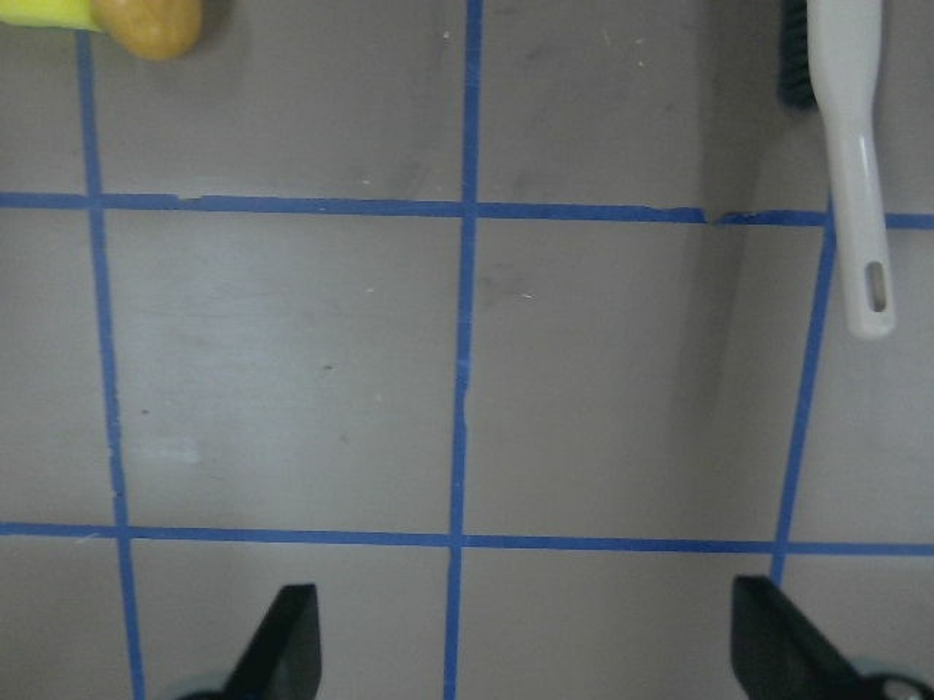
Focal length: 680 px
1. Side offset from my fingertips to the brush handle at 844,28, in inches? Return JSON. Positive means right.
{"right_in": 7.4}
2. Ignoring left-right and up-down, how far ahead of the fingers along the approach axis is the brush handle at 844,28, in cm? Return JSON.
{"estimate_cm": 22.6}
